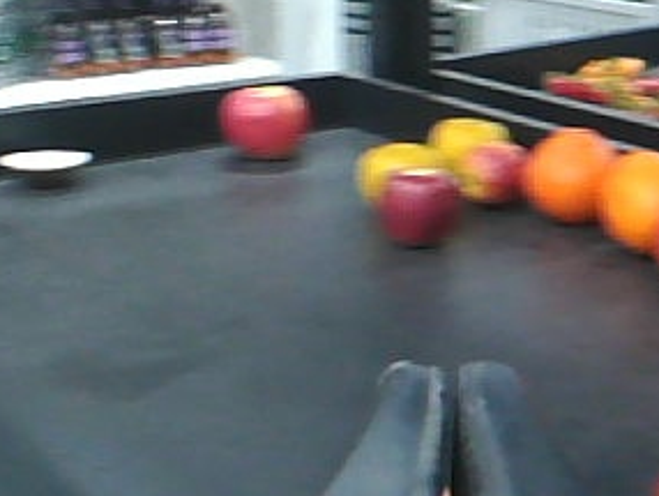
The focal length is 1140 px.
Which sits closer to the camera, the spot at pixel (438,208) or the spot at pixel (26,38), in this frame? Reply in plain English.
The spot at pixel (438,208), I think.
The spot at pixel (233,185) and the spot at pixel (634,40): which is further from the camera? Reply in plain English.
Looks like the spot at pixel (634,40).
Distance, the spot at pixel (261,448) to the spot at pixel (438,208) in m? Reply in plain English.
I'd say 0.38m.
Based on this photo, what's the distance between the spot at pixel (634,40) and the spot at pixel (26,38) in m? Reply in plain English.
About 1.73m, straight-line.
